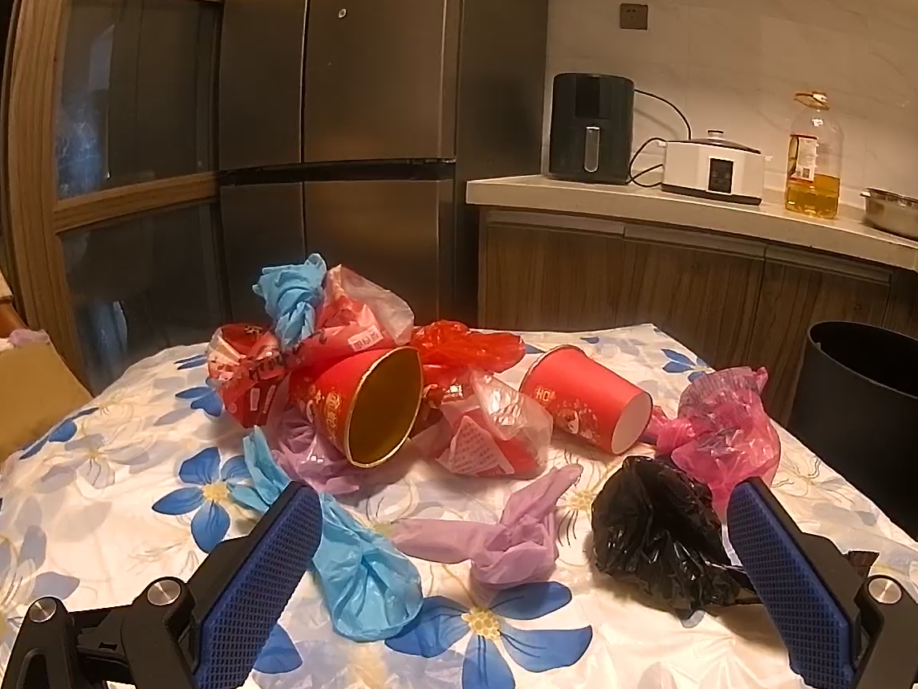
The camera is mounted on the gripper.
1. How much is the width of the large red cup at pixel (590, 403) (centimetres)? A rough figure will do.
approximately 6 centimetres
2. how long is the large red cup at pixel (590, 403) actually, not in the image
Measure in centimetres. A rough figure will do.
approximately 10 centimetres
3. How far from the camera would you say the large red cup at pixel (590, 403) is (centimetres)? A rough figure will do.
approximately 36 centimetres
